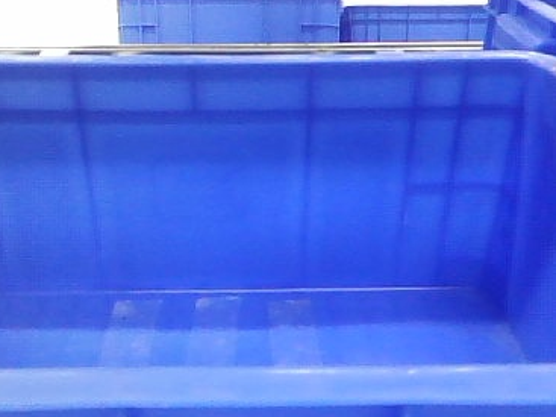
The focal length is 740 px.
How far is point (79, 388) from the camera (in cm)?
16.8
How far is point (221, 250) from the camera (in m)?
0.47
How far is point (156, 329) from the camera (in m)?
0.45
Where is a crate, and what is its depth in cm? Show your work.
Position in the image: (159, 9)
Endpoints: (118, 11), (340, 11)
Size in pixels = 340 - 118 = 222 px
Real size: about 34.3 cm
Depth = focal length * real size / size in pixels = 740 * 34.3 / 222 = 114.3 cm
